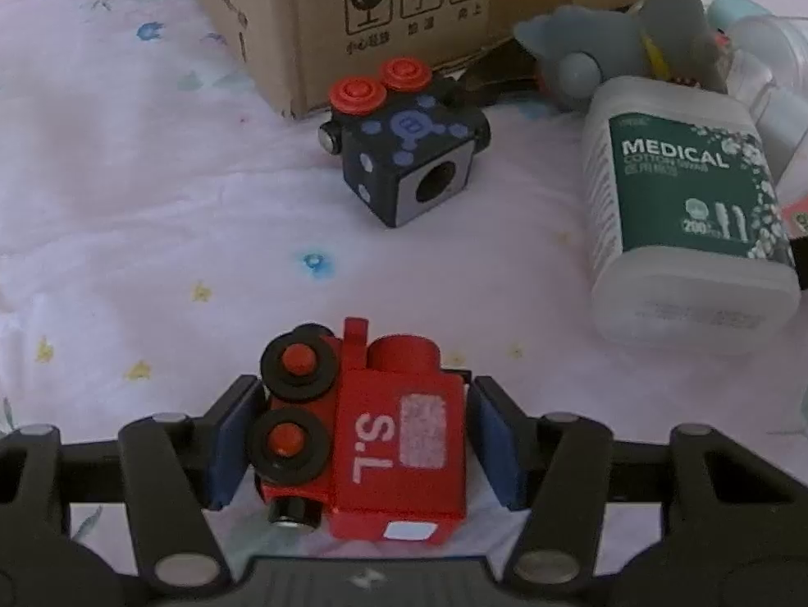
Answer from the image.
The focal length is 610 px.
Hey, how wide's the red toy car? 4.5 cm
